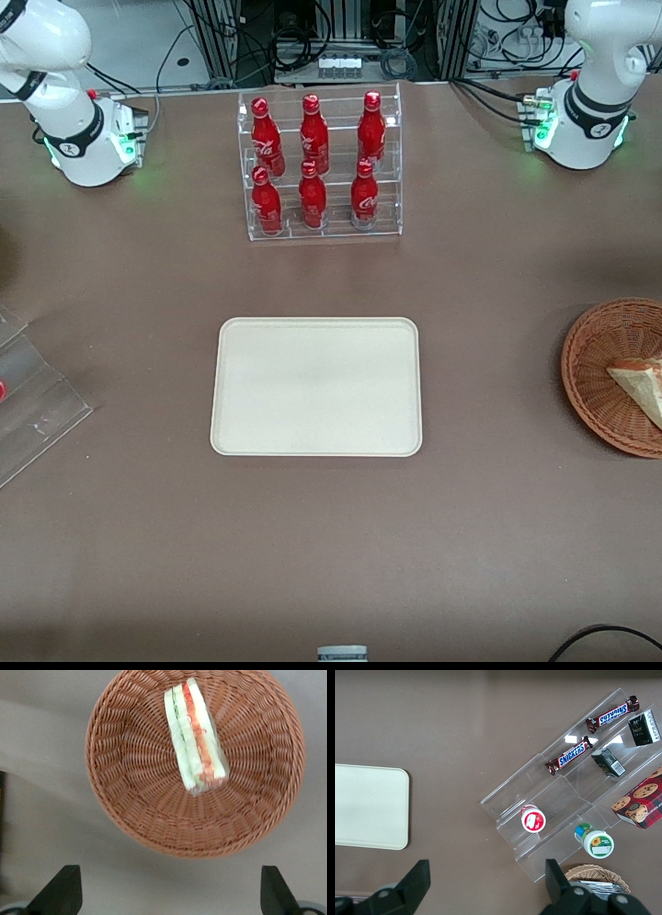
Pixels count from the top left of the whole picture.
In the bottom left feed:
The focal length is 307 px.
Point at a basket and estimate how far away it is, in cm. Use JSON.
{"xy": [119, 788], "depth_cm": 45.7}
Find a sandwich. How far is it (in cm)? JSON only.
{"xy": [194, 736], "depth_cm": 35.5}
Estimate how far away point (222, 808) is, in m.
0.470
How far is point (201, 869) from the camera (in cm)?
52.2
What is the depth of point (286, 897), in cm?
11.6
